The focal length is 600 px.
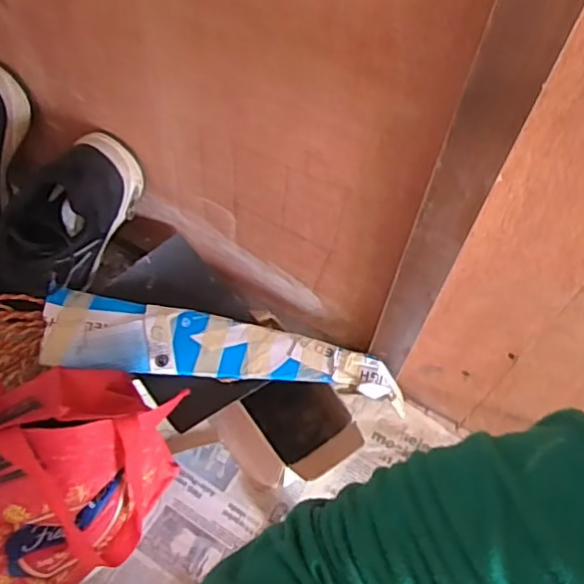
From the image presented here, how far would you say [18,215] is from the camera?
610 millimetres

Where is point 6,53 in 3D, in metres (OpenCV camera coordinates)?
(-0.314, -0.262, 0.664)

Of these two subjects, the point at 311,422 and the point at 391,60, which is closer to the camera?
the point at 391,60

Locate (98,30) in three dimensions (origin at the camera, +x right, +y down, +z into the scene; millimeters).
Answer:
(-175, -236, 544)

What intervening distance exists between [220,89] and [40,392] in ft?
1.024

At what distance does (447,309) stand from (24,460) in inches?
15.44

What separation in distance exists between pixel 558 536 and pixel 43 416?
1.389 ft

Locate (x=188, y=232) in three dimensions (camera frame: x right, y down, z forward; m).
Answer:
(-0.126, -0.072, 0.736)

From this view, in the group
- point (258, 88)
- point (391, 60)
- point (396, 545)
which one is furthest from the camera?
point (258, 88)

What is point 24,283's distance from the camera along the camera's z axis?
0.769 metres

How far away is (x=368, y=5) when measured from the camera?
0.368m

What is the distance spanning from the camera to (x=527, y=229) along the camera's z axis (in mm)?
439

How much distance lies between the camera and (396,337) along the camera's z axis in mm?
610

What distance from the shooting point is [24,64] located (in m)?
0.665

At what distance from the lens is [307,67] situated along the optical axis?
43.7 centimetres

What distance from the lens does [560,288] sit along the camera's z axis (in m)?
0.470

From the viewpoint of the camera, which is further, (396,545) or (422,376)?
(422,376)

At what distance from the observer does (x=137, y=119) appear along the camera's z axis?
24.08 inches

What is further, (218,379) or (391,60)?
(218,379)

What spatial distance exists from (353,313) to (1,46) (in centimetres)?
48.4

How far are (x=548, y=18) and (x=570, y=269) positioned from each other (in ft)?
0.687

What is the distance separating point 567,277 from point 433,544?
304 mm

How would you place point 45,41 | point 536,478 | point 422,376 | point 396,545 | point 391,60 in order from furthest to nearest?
point 422,376 → point 45,41 → point 391,60 → point 396,545 → point 536,478
